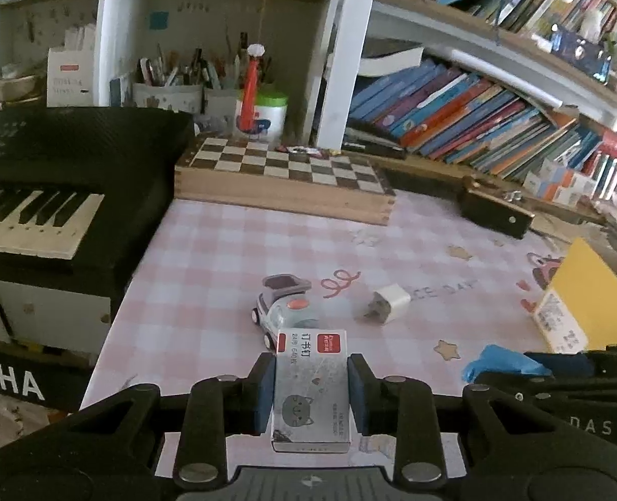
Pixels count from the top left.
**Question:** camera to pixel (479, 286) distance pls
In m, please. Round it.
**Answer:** 0.43

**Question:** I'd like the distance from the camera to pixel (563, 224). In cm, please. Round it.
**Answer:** 69

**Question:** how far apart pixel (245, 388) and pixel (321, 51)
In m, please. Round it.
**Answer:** 0.60

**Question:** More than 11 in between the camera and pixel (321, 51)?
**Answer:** yes

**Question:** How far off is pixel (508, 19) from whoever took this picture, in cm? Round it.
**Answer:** 55

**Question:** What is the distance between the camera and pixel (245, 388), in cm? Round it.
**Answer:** 10

